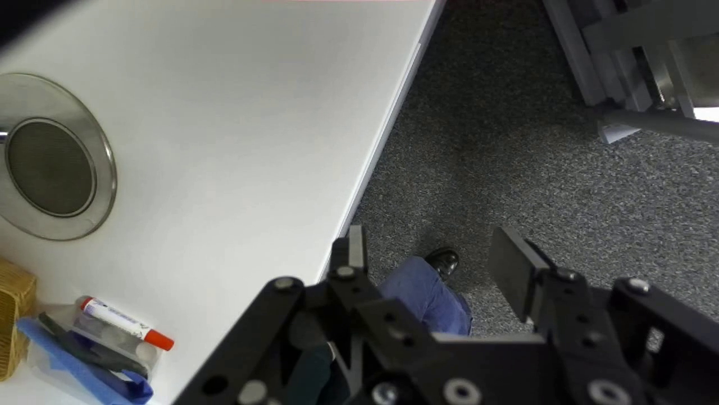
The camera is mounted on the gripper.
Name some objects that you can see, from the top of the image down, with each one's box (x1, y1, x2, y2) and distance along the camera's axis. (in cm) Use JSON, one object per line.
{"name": "gray metal frame", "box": [544, 0, 719, 143], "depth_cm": 111.1}
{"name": "round metal sink strainer", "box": [0, 74, 116, 240], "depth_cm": 52.6}
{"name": "black shoe", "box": [425, 247, 459, 280], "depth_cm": 143.9}
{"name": "red and white marker", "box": [80, 297, 174, 350], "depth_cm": 56.5}
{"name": "clear plastic container", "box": [46, 305, 161, 381], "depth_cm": 56.6}

